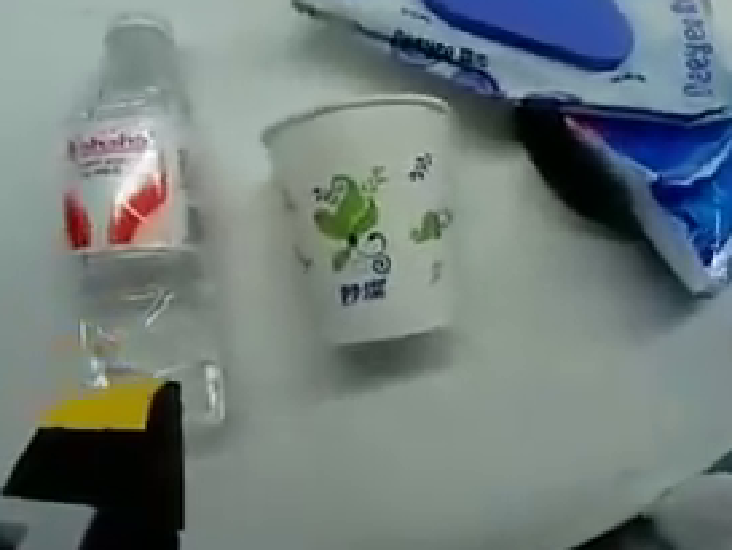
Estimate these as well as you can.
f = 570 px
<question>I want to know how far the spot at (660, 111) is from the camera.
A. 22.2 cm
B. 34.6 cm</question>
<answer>A. 22.2 cm</answer>
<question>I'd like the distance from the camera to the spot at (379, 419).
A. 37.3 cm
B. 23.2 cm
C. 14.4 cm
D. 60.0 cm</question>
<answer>B. 23.2 cm</answer>
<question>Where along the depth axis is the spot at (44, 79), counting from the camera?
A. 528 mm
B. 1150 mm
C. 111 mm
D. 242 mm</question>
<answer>D. 242 mm</answer>
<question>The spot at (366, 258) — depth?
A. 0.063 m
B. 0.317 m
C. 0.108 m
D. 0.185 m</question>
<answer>D. 0.185 m</answer>
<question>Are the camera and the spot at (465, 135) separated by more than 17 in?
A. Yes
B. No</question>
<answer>B. No</answer>
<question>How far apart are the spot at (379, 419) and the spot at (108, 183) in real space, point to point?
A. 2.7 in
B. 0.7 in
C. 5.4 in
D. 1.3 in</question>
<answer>C. 5.4 in</answer>
